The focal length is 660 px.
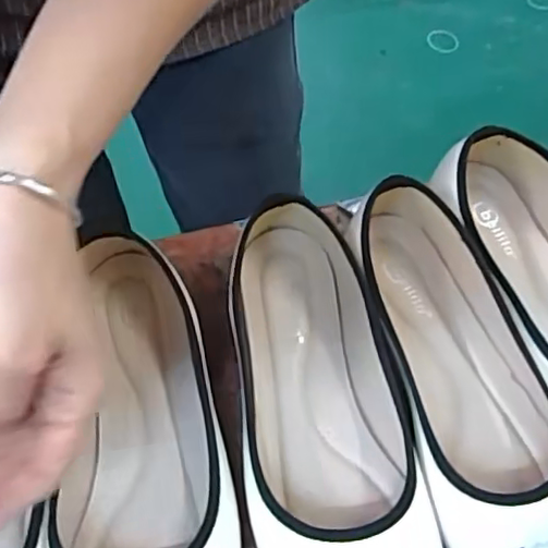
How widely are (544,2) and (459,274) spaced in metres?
1.51

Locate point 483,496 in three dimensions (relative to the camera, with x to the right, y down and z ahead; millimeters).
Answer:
(95, 101, 286)

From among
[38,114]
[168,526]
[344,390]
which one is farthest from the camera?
[344,390]

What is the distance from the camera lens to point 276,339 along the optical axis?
1.170 feet

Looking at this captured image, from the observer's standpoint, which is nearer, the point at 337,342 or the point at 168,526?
the point at 168,526

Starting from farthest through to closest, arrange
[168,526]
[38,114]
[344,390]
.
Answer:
[344,390] → [168,526] → [38,114]

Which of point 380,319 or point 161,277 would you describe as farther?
point 161,277

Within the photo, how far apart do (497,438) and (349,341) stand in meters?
0.09

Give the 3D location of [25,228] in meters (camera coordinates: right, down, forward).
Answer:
(-0.082, -0.014, 0.223)

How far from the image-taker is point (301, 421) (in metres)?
0.34

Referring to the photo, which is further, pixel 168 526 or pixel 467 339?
pixel 467 339

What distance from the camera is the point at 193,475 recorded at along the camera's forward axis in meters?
0.32

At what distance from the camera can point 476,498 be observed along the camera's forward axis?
0.29 metres

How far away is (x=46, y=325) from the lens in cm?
22.4

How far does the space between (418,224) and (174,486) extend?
0.20 meters

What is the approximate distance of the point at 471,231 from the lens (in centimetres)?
35.1

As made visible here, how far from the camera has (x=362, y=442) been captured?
329 millimetres

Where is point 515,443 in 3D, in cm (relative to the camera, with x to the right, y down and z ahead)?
(12.5, 8.9, 33.1)

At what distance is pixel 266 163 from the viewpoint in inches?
22.37

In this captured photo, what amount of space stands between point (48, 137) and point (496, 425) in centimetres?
25.3

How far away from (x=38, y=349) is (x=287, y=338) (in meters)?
0.16

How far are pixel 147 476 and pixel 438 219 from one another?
21.3 cm

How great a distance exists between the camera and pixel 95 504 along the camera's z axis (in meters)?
0.31
